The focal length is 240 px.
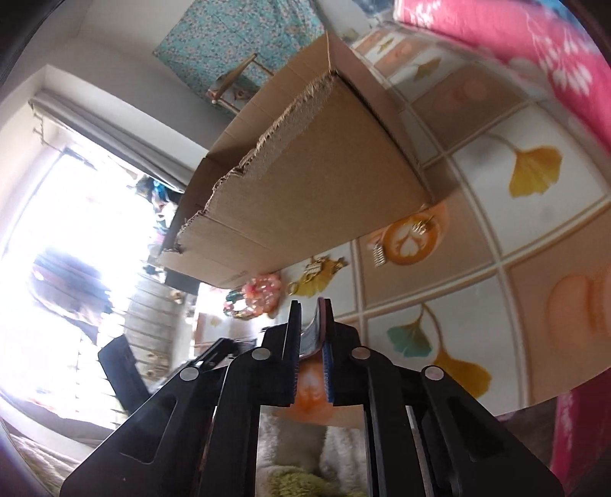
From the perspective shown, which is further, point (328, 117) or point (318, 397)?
point (318, 397)

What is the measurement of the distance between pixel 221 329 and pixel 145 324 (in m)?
2.316

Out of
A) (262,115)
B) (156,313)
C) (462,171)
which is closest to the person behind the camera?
(462,171)

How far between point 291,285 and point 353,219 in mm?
102

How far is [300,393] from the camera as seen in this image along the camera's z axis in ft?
0.559

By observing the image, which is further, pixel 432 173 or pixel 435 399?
pixel 432 173

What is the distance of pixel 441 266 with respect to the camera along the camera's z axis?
5.34 inches

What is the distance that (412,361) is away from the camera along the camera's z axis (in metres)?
0.123

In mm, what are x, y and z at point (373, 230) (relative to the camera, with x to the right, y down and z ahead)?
(50, -16, 187)

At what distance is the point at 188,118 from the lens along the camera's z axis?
1.465m

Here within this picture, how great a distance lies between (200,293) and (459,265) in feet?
1.491

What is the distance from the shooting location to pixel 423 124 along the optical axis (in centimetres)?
18.8

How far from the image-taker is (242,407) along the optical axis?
0.154ft

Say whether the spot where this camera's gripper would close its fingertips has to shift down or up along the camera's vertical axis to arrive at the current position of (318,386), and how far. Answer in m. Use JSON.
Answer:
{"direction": "down", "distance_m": 0.071}

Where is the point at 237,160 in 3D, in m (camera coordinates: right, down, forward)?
(-0.136, -0.163, 0.390)

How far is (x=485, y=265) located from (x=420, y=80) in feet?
0.786

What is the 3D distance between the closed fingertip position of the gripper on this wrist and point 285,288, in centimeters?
11.5

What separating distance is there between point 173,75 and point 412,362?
2472 millimetres

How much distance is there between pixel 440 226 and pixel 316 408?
166 millimetres

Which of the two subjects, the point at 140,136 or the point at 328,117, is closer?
the point at 328,117

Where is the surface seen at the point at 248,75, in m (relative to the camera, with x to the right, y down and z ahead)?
(-0.538, -1.480, 1.533)

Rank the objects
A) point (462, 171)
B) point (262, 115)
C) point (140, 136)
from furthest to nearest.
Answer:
point (140, 136) > point (262, 115) > point (462, 171)

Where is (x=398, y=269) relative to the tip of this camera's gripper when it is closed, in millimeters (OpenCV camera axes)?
(61, -22, 31)

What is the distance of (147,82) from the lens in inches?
46.81

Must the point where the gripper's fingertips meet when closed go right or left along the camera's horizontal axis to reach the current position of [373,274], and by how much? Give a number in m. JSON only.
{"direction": "right", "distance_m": 0.046}

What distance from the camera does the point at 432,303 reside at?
131mm

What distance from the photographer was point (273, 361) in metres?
0.069
